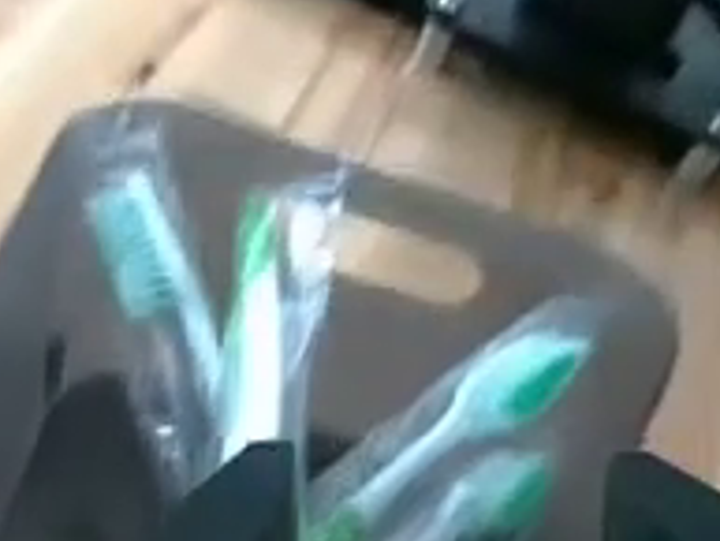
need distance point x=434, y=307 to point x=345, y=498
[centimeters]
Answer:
The 3D distance between point x=434, y=307 and point x=345, y=498 comes to 5.6 cm.
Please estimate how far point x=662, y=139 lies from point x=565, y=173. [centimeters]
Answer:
Going straight from point x=662, y=139 to point x=565, y=173 covers 4.6 cm.
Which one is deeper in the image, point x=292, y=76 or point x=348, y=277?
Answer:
Of the pair point x=348, y=277 and point x=292, y=76, the one farther out is point x=292, y=76.
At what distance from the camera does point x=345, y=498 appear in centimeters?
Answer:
Measured from the camera, point x=345, y=498 is 24.2 cm away.
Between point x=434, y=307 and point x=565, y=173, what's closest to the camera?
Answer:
Measured from the camera, the closer of point x=434, y=307 and point x=565, y=173 is point x=434, y=307.
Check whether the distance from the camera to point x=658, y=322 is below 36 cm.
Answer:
yep
